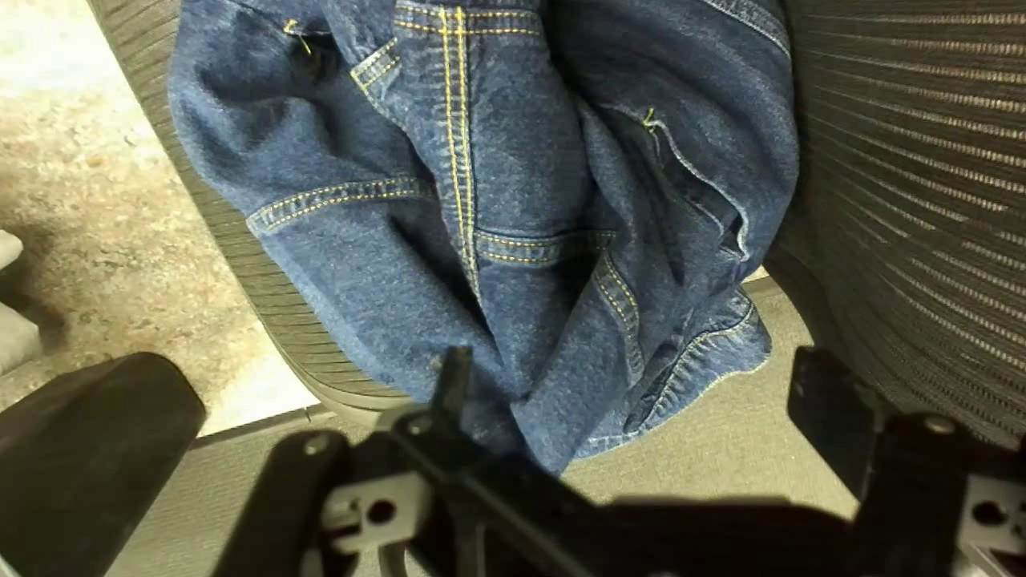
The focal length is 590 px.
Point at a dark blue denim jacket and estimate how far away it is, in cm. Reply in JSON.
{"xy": [503, 165], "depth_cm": 26.0}
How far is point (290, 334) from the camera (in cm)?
55.2
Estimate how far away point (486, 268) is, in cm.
28.7
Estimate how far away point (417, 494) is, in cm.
11.5
